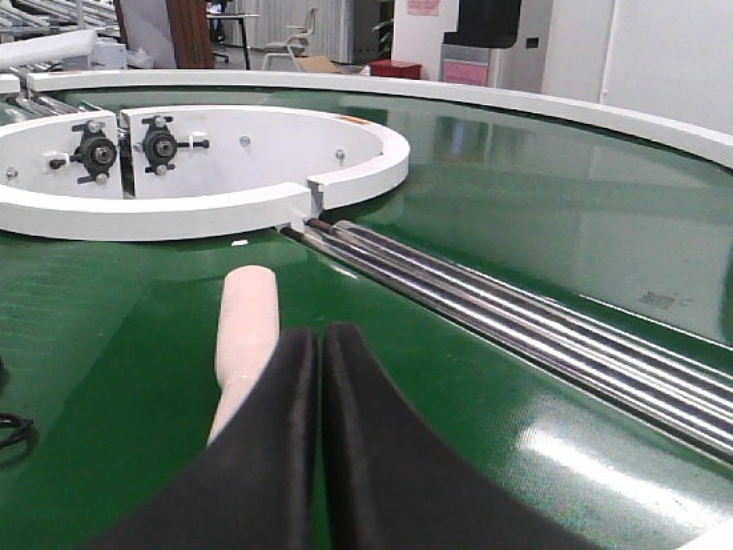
Project the fingertip-to-broom at column 246, row 330 vector onto the approach axis: how long is it (cm)?
Answer: 23.9 centimetres
Is the gripper to the left of the broom at column 246, row 330 in the image?
Answer: no
